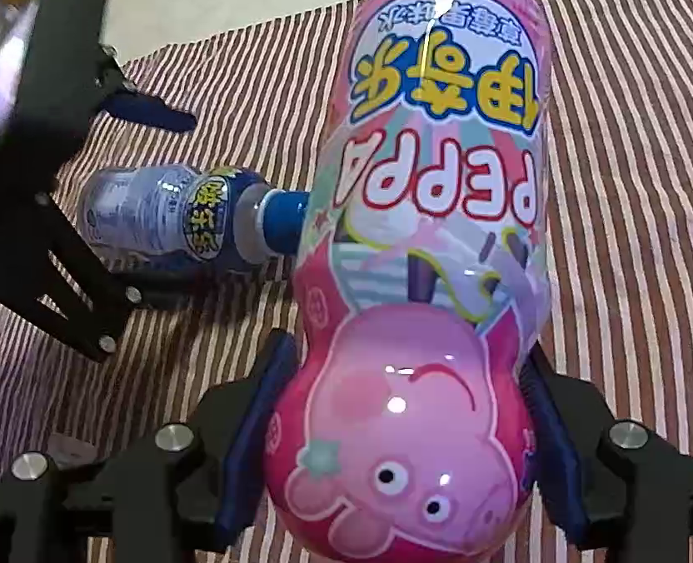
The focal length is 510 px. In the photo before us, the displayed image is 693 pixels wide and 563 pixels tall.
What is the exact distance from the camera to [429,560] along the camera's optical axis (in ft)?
0.239

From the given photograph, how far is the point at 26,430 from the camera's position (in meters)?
0.283

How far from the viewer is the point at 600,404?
8.6 cm

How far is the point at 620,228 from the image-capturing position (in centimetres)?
20.1

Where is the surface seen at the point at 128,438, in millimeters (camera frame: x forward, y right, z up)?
(249, -118, -87)

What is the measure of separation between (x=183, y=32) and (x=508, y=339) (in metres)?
0.474

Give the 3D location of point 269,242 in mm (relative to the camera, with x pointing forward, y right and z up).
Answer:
(232, -35, 17)

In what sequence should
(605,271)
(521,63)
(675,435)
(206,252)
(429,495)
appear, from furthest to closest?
1. (206,252)
2. (605,271)
3. (675,435)
4. (521,63)
5. (429,495)

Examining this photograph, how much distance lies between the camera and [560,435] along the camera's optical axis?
0.260 feet

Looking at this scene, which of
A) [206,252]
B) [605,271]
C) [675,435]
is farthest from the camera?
[206,252]

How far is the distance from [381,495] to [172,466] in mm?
33

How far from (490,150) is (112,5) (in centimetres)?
71.0

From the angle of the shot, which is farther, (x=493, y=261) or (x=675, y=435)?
(x=675, y=435)

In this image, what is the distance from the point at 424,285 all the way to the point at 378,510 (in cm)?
3.8

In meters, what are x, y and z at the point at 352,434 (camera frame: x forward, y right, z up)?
(0.077, 0.001, -0.024)

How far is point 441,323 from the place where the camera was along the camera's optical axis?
85 millimetres

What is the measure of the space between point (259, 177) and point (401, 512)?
198mm

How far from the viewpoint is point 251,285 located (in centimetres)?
26.4

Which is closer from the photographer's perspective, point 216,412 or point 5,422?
point 216,412

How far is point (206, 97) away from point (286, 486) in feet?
1.136

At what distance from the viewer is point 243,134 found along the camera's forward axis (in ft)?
1.056

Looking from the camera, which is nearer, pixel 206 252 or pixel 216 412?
pixel 216 412

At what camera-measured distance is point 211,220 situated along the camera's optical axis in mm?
230
